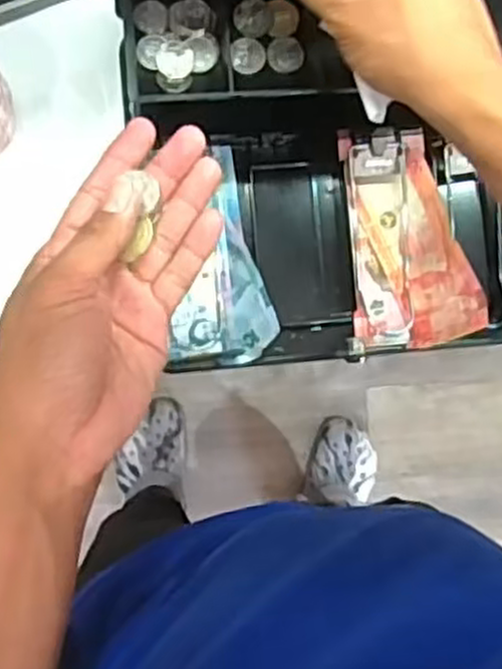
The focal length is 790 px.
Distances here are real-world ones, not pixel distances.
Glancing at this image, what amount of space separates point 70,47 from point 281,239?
212 millimetres

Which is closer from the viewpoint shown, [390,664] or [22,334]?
[390,664]

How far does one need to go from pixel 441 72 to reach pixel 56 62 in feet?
1.064

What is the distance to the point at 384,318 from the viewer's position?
61.3 cm

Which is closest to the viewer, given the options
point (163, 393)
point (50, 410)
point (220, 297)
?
point (50, 410)

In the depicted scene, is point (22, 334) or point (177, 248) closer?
point (22, 334)

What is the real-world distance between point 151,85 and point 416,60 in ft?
0.622

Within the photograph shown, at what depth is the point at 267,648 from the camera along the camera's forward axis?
282 millimetres

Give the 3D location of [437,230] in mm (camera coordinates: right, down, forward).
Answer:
(142, -80, 602)

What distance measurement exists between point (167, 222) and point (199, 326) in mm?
198

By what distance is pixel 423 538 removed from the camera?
39.4 cm

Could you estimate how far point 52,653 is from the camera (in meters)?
0.355

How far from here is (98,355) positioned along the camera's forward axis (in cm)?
35.9

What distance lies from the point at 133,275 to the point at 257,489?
1081mm

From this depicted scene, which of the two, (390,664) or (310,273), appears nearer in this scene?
(390,664)

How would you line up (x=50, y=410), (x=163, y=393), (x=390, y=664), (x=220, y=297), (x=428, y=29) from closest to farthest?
(x=390, y=664), (x=50, y=410), (x=428, y=29), (x=220, y=297), (x=163, y=393)

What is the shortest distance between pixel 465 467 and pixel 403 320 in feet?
3.113

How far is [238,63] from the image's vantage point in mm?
512

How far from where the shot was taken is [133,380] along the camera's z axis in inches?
14.92

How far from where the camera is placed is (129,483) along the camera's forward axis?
130.9 cm

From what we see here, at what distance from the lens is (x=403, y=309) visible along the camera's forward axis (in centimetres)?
61.4

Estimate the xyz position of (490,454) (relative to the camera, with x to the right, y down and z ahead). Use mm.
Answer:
(442, 221, 1474)

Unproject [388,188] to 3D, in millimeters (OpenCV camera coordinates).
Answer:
(105, -113, 606)
